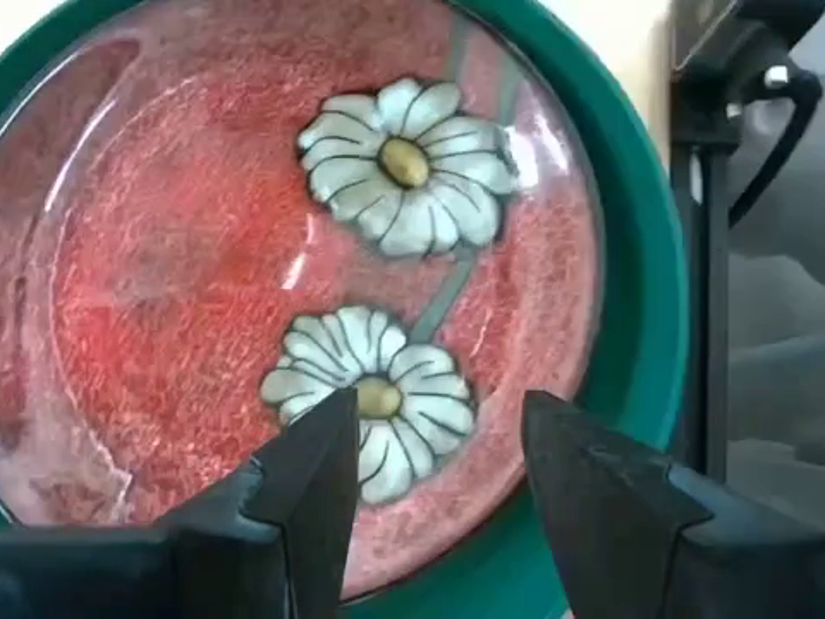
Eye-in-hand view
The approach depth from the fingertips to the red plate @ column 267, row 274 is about 9.5 centimeters.
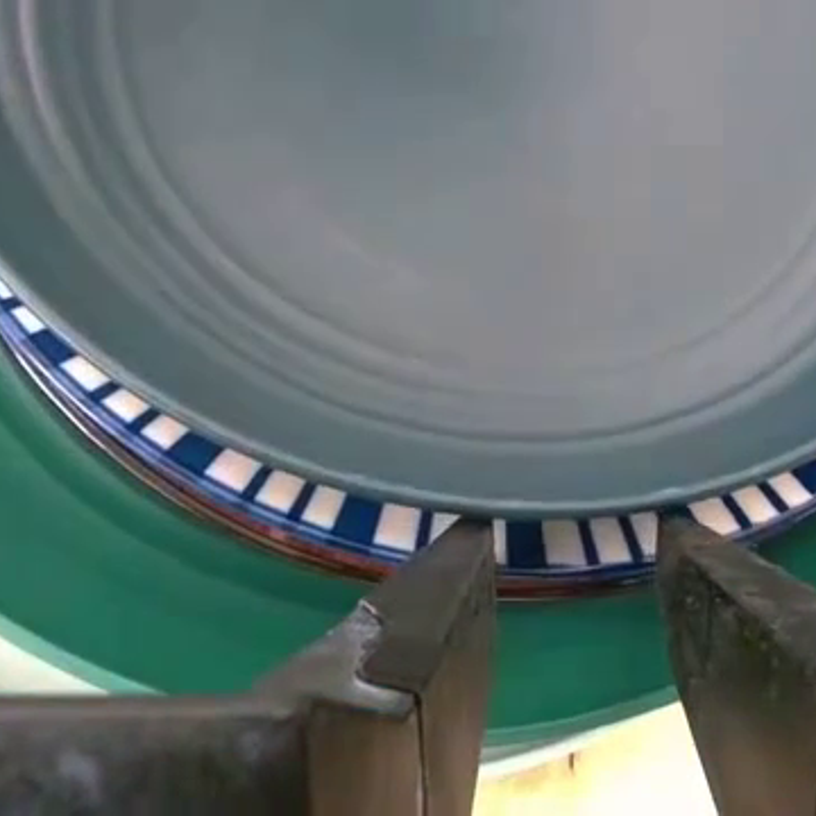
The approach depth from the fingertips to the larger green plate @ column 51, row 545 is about 0.9 centimeters.
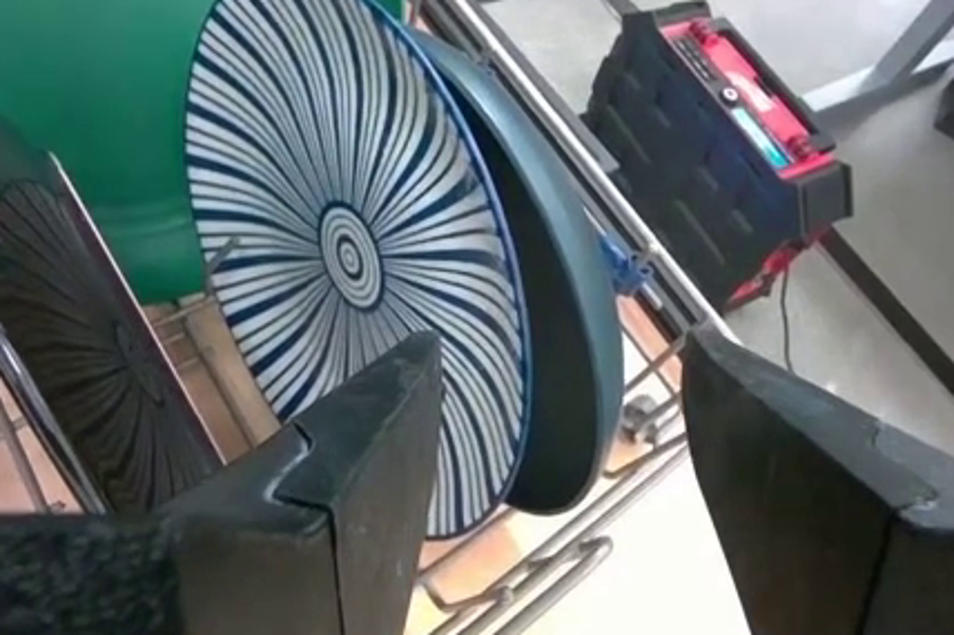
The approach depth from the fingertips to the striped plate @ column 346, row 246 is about 16.4 centimeters.
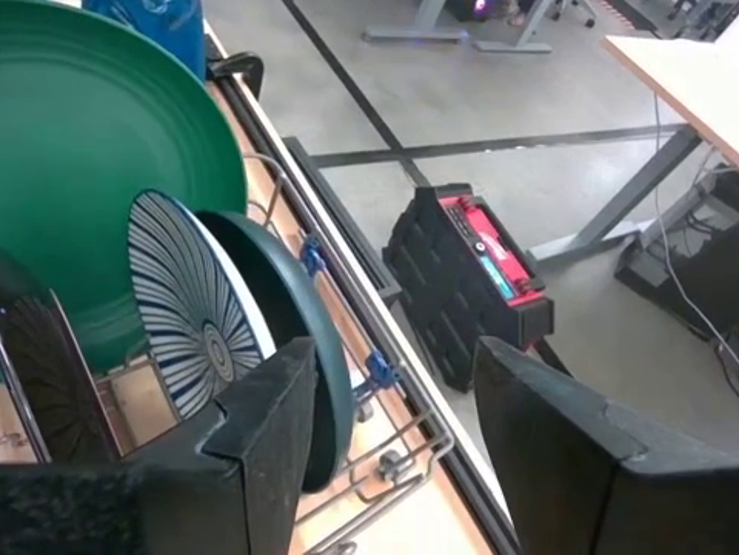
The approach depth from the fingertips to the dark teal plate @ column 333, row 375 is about 10.7 centimeters.
